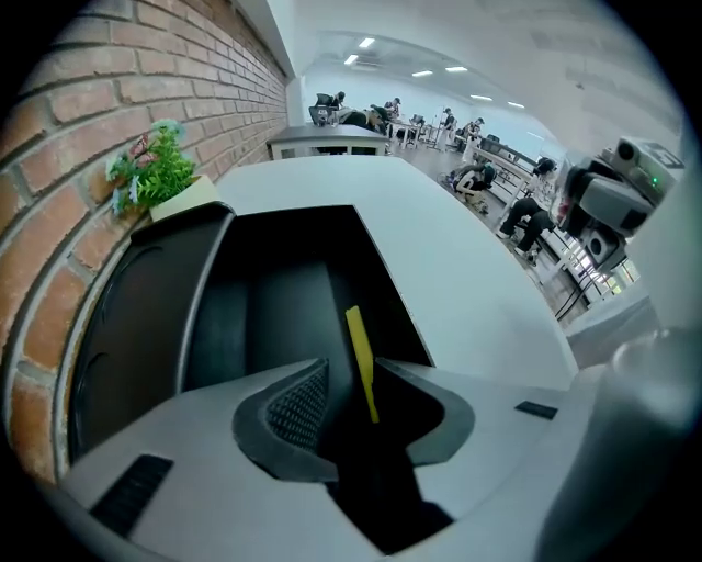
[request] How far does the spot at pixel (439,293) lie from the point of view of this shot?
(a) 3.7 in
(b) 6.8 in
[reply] (b) 6.8 in
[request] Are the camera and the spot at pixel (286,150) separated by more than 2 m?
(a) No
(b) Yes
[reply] (a) No
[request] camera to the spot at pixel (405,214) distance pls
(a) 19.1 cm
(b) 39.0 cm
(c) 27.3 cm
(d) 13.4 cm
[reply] (c) 27.3 cm
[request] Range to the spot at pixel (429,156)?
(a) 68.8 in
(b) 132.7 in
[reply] (b) 132.7 in
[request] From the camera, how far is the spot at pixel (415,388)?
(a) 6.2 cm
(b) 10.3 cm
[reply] (a) 6.2 cm
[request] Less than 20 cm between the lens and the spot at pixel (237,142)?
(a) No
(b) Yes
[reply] (a) No
